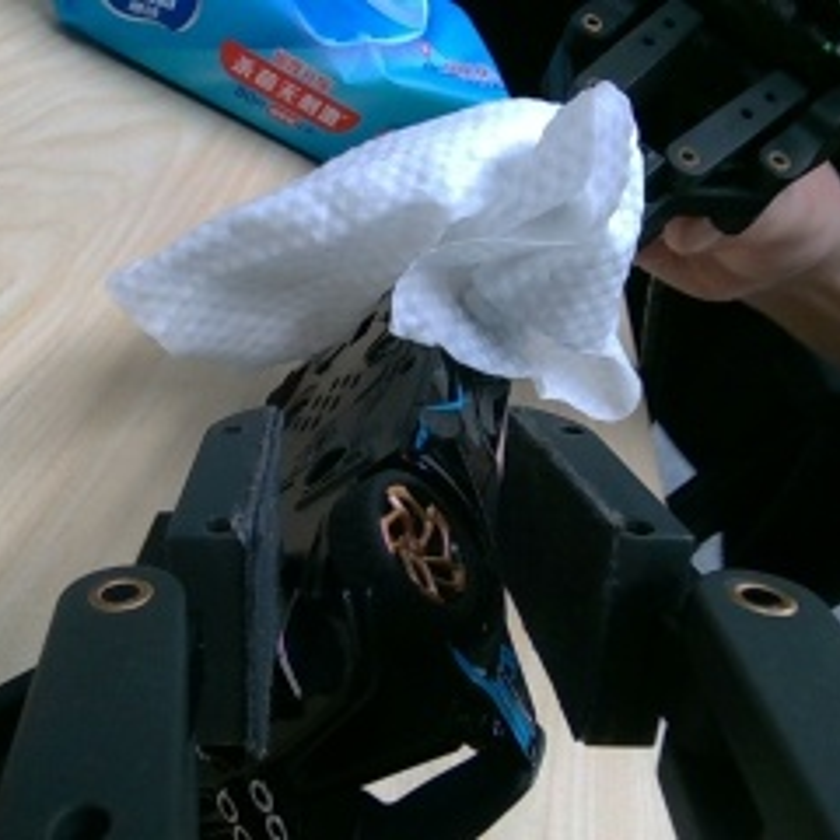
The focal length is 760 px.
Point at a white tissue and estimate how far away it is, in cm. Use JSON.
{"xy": [470, 215], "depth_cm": 13.4}
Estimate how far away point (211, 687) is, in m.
0.074
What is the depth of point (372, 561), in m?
0.082
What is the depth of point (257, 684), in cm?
7.6
